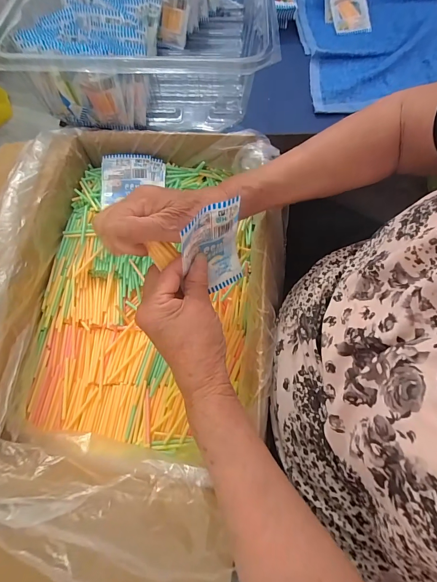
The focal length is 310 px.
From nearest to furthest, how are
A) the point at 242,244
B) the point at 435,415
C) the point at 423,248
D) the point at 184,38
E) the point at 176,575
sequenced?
the point at 435,415, the point at 423,248, the point at 176,575, the point at 242,244, the point at 184,38

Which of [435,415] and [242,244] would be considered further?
[242,244]

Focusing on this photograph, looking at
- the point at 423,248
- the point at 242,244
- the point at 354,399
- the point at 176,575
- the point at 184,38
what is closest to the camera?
the point at 423,248

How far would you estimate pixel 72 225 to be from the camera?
0.423m

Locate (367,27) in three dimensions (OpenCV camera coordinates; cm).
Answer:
(27.4, -48.7, 51.9)

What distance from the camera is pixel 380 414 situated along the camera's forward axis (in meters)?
0.217

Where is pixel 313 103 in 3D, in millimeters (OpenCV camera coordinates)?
(149, -296, 459)

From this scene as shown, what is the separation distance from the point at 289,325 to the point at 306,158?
0.555ft

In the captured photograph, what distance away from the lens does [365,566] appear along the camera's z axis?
288mm

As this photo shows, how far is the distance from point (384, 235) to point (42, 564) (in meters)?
0.384

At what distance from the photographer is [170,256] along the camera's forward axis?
0.289 metres

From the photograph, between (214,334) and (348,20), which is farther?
(348,20)

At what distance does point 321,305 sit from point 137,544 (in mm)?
244

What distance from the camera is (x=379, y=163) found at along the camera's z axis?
0.297 meters

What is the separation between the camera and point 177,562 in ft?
0.883

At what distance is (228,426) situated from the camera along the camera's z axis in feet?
0.812

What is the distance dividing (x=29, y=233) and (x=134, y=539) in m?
0.300

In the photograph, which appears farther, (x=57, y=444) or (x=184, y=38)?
(x=184, y=38)

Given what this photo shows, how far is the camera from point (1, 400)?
299 millimetres

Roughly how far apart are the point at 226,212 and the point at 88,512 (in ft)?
0.848

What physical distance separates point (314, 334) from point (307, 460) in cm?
10.5

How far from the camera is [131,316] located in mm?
413

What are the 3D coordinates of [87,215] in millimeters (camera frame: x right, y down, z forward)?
(-183, -108, 423)
